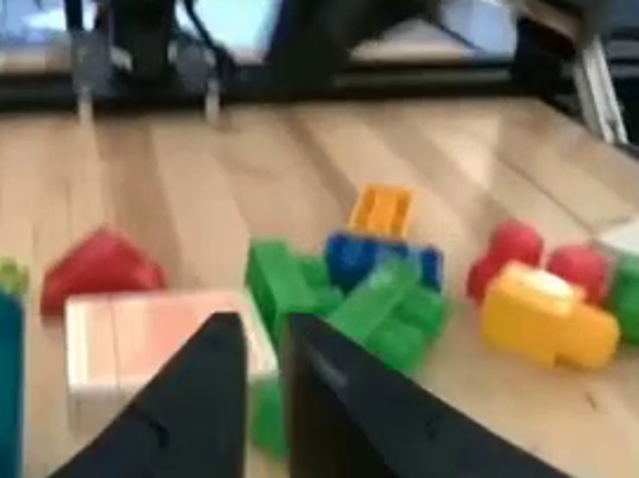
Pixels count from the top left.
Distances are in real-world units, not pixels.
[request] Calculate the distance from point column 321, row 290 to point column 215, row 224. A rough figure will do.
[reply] 13 cm
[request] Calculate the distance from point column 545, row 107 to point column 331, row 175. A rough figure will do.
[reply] 27 cm
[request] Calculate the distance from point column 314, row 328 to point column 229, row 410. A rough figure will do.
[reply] 3 cm
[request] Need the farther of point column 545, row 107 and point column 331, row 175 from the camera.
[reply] point column 545, row 107
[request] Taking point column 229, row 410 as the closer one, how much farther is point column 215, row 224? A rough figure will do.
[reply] 41 cm
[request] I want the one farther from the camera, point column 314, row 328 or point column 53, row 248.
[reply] point column 53, row 248
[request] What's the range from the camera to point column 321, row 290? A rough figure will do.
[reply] 38 cm
